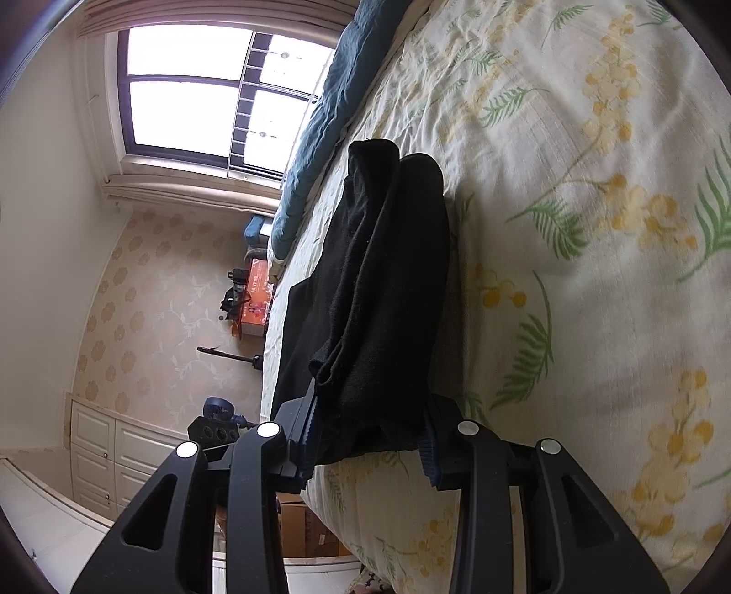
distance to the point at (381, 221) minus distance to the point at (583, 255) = 35 millimetres
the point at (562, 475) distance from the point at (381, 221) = 110 millimetres
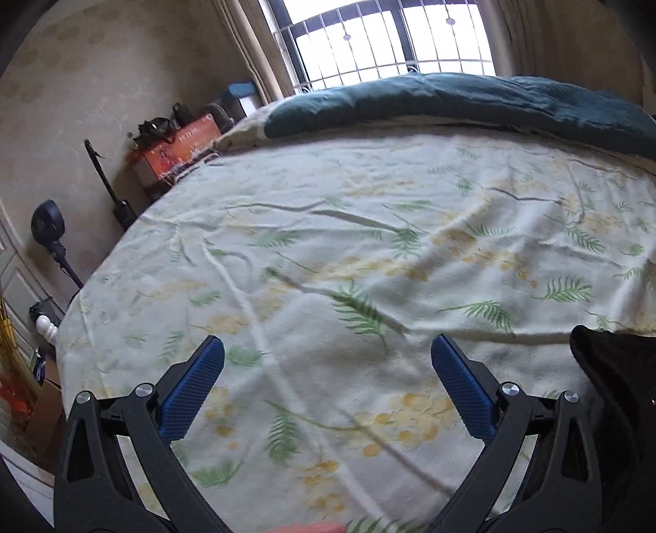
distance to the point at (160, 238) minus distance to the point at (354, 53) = -665 millimetres
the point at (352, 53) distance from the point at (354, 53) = 13 millimetres
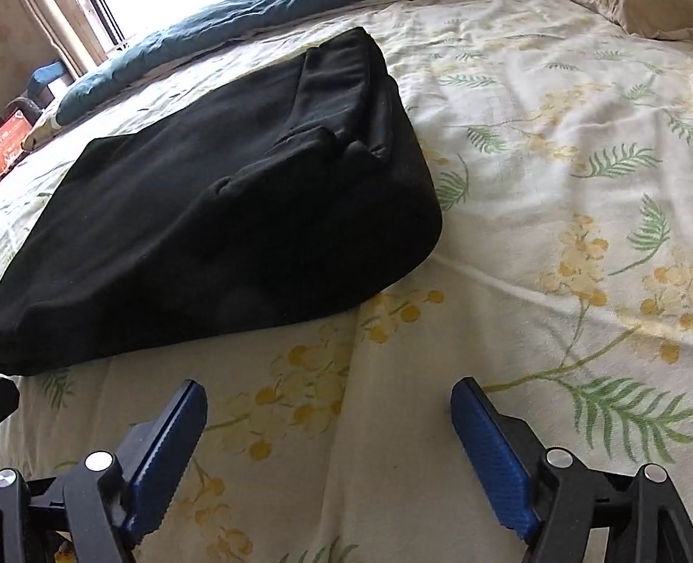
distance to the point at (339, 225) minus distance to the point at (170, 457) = 39 millimetres
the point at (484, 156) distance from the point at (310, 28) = 517 millimetres
